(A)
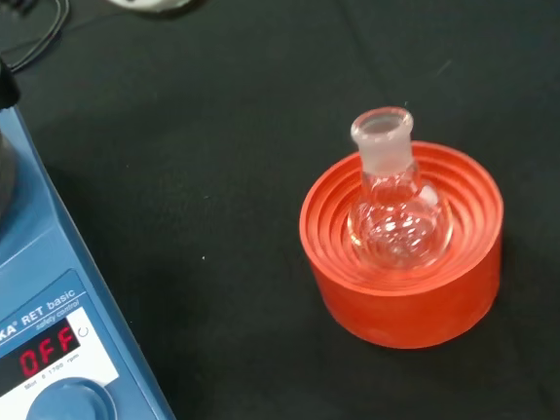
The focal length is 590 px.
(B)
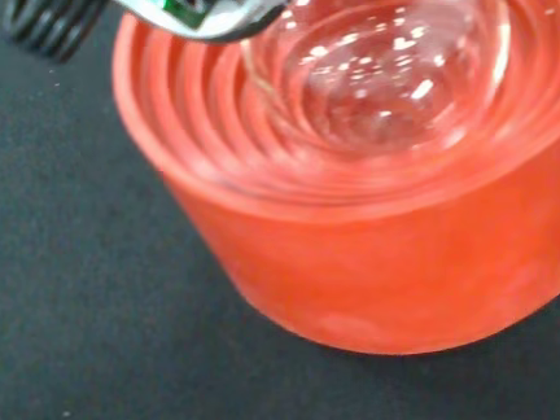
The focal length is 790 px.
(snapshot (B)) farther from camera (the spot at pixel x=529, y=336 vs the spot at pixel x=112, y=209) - the spot at pixel x=112, y=209
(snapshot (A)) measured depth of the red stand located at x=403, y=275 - 28.0 cm
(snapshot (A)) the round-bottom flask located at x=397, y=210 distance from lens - 27.6 cm
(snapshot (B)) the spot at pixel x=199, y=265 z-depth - 18.2 cm
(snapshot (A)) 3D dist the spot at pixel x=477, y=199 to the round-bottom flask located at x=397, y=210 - 3.9 cm
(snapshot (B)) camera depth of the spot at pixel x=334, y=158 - 15.2 cm
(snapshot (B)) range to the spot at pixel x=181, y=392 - 16.7 cm
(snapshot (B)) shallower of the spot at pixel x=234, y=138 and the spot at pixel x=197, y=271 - the spot at pixel x=234, y=138
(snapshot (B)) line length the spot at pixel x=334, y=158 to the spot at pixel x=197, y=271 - 4.8 cm
